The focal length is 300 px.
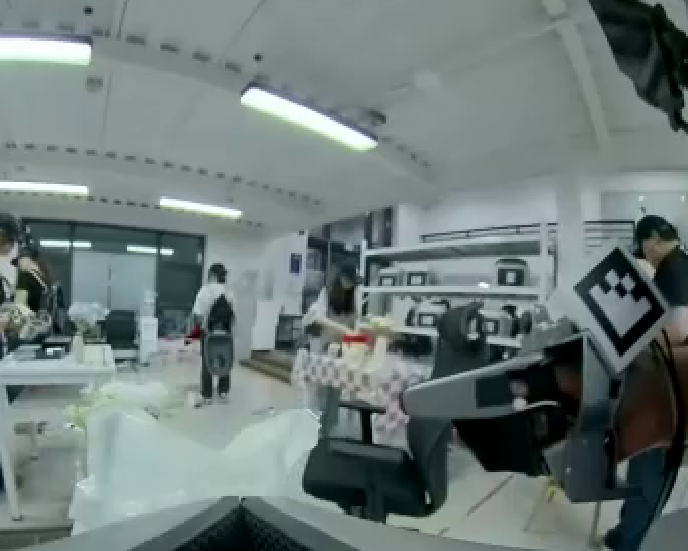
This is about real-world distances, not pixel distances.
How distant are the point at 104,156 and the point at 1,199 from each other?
2.315 m

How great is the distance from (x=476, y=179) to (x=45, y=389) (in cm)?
478.7

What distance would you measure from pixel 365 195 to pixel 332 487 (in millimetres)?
4288

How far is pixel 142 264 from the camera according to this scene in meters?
4.394

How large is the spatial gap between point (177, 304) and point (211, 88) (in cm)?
384.1

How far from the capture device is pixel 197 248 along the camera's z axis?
16.450ft

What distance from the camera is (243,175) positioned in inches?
157.37

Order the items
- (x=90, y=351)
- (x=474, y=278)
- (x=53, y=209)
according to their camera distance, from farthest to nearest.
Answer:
(x=474, y=278), (x=53, y=209), (x=90, y=351)

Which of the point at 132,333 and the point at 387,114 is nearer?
the point at 387,114

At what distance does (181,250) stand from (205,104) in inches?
119.81

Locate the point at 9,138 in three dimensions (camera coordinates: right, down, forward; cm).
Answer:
(-330.2, -178.2, 200.6)

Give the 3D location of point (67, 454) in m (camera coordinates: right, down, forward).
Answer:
(-1.782, 1.153, 1.237)

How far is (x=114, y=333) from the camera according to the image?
3763mm

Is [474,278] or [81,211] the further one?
[474,278]

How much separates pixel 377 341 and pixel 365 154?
2345 mm

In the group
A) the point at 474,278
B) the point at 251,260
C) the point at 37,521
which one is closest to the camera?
the point at 37,521

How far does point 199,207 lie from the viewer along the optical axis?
415.7 cm

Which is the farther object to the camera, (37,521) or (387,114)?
(387,114)

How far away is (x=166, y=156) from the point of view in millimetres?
3273

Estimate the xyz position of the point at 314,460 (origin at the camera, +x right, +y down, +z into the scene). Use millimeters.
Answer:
(-83, 761, 1137)

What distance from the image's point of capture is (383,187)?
445.6 centimetres

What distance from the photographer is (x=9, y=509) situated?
0.606 metres

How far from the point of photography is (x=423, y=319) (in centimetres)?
331.9
